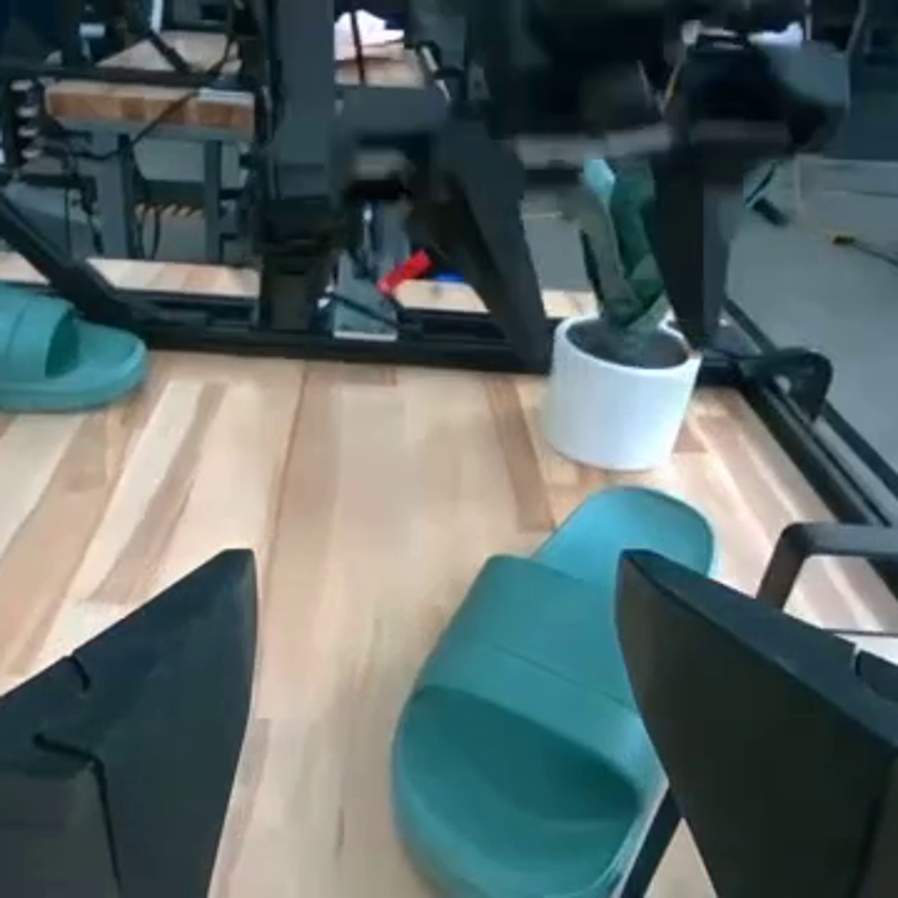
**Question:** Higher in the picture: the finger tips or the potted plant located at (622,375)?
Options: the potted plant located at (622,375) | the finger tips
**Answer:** the potted plant located at (622,375)

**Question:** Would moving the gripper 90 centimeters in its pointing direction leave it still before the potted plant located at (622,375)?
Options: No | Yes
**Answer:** No

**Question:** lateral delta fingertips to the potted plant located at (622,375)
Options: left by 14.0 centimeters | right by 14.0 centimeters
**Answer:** right by 14.0 centimeters

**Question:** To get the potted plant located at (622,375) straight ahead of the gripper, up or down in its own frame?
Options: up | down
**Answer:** down

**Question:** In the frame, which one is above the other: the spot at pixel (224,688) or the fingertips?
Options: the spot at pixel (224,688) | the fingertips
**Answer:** the fingertips

